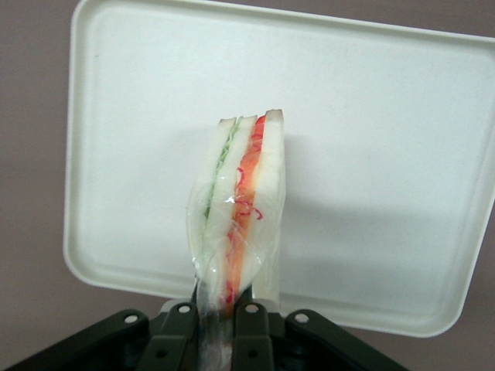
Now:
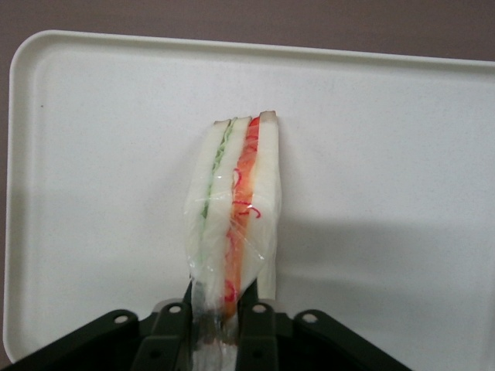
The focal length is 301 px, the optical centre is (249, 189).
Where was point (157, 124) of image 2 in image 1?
[197, 76]
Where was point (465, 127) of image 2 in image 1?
[452, 91]
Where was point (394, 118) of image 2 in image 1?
[394, 81]
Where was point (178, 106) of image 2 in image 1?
[215, 61]
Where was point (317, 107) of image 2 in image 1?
[332, 68]
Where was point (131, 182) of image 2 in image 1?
[173, 125]
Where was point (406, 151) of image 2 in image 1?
[402, 109]
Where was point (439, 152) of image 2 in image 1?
[428, 111]
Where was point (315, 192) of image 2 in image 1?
[326, 140]
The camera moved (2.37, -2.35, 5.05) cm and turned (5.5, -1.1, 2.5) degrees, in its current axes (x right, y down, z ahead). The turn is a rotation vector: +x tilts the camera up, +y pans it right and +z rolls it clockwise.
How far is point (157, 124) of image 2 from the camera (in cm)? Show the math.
In image 1: (197, 76)
Lens distortion: small
Corrected for the turn = (197, 76) rotated by (-5.5, 1.1, -2.5) degrees = (200, 110)
Shift in x = 200 - 157 = 43 px
Pixels from centre = 200 - 249 = -49 px
Depth = (focal length * move right - pixels from centre * move ahead) / shift = (301 * 2.37 - (-49) * 5.05) / 43 = (713.37 - (-247.45)) / 43 = 960.82 / 43 = 22.3 cm
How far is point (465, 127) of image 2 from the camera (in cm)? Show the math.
In image 1: (452, 91)
Lens distortion: small
Corrected for the turn = (452, 91) rotated by (-5.5, 1.1, -2.5) degrees = (451, 112)
Shift in y = 112 - 127 = -15 px
Pixels from centre = 112 - 189 = -77 px
Depth = (focal length * move down - pixels from centre * move ahead) / shift = (301 * (-2.35) - (-77) * 5.05) / (-15) = (-707.35 - (-388.85)) / (-15) = -318.5 / (-15) = 21.2 cm
